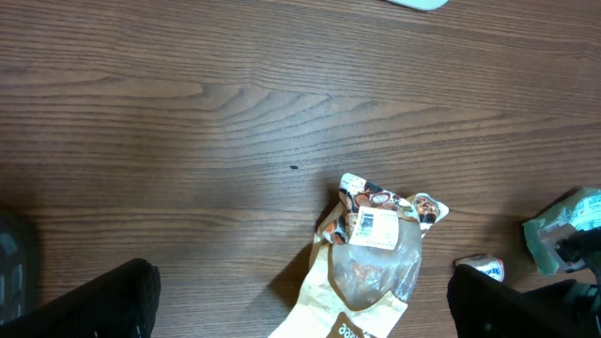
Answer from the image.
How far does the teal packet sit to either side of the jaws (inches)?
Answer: Around 13.4 inches right.
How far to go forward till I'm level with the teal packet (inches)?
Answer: 9.7 inches from the fingertips.
